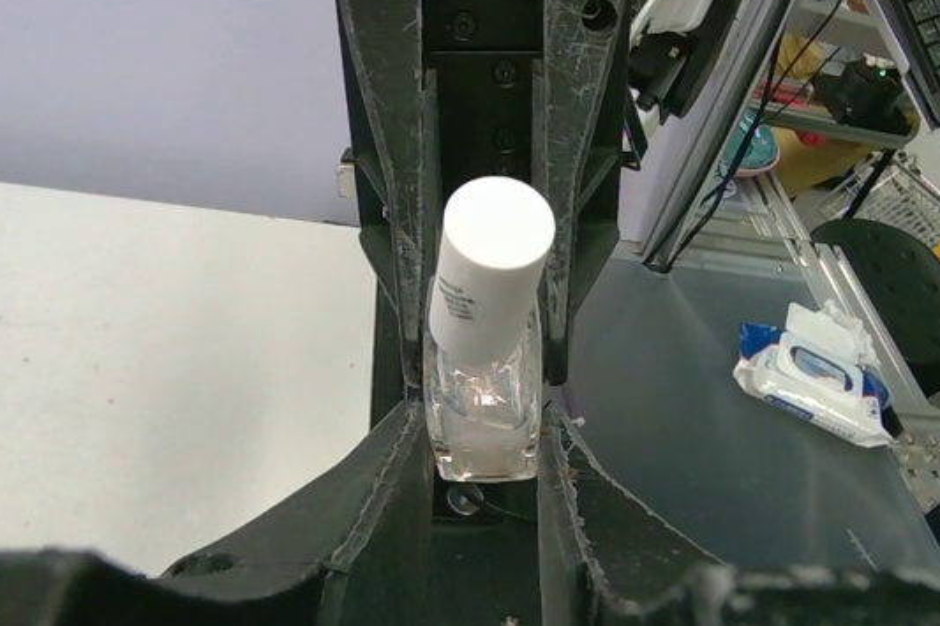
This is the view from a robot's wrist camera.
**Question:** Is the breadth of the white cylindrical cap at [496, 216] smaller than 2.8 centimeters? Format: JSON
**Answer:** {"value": true}

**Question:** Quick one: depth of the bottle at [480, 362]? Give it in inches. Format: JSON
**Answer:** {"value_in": 4.9}

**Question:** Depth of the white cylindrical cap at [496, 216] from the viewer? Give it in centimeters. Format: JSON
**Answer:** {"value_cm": 10.5}

